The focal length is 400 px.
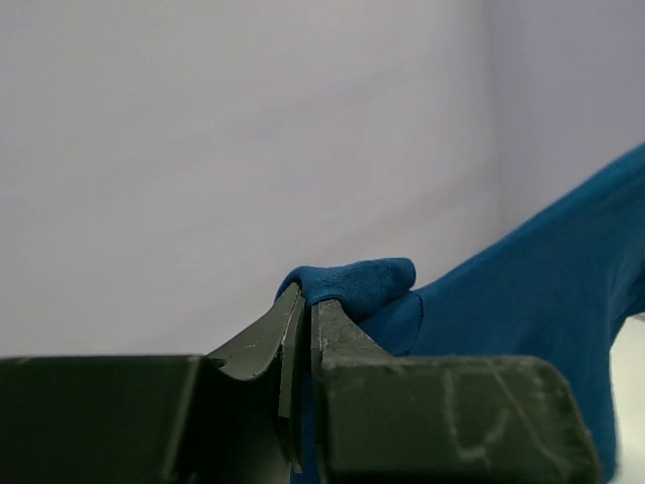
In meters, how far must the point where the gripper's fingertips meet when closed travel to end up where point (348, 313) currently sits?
0.021

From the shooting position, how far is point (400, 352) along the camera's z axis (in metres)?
0.146

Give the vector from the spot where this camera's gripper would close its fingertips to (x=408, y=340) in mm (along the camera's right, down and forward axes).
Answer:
(37, 18, -3)

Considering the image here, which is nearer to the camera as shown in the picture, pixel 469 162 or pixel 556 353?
pixel 556 353

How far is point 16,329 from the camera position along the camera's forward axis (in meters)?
0.659

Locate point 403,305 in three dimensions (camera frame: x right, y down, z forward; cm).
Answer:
(2.9, 2.1, 14.6)

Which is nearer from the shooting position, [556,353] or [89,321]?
[556,353]

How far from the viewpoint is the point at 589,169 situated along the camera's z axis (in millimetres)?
857

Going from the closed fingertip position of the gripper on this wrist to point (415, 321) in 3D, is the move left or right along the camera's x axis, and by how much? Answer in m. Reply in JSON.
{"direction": "right", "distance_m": 0.039}

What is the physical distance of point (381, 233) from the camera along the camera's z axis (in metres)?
0.947

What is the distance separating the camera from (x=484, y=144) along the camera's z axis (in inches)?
40.33

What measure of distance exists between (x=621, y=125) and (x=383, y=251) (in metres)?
0.545

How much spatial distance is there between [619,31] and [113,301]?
105.0 cm

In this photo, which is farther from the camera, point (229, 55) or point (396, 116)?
point (396, 116)

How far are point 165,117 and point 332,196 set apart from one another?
0.361 metres

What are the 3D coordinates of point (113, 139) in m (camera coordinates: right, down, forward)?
(-0.353, -0.180, 0.652)

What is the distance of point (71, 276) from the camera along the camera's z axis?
2.222 feet

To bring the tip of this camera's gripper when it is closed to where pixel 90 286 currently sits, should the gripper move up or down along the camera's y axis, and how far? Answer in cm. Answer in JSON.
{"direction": "down", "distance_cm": 5.3}

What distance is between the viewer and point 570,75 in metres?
0.814

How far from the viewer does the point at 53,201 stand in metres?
0.638

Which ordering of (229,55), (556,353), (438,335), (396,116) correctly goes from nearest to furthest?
(438,335), (556,353), (229,55), (396,116)

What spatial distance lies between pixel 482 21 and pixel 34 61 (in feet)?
2.974

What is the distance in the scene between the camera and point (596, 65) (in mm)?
767

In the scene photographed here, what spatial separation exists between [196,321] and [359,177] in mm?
461

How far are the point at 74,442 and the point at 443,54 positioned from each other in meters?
1.019

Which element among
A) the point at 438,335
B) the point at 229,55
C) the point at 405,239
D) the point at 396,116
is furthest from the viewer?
the point at 405,239

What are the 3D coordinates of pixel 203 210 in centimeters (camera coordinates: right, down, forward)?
(-23.2, -7.1, 74.7)
